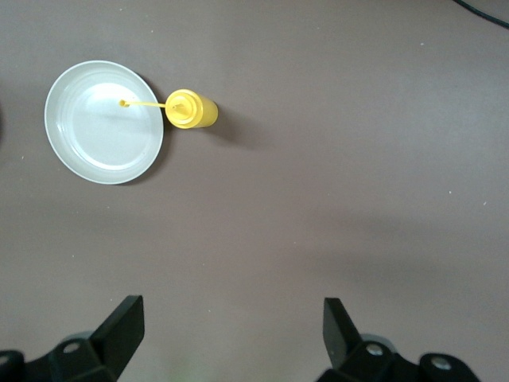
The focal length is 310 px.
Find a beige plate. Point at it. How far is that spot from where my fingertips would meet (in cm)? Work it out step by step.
Where the fingertips would meet: at (236, 304), depth: about 16.4 cm
Beige plate: at (103, 124), depth: about 52.0 cm
Forward = object depth - fingertip depth = 52.0 - 16.4 = 35.6 cm
Right of the fingertips: about -24.9 cm
Down from the fingertips: about -17.5 cm
Distance = sqrt(forward^2 + right^2 + down^2) = sqrt(35.6^2 + (-24.9)^2 + (-17.5)^2) = 46.8 cm
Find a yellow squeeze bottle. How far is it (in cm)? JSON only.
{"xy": [192, 111], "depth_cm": 36.9}
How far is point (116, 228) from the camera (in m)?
0.565
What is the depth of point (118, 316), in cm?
12.7
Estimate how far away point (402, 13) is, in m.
0.474
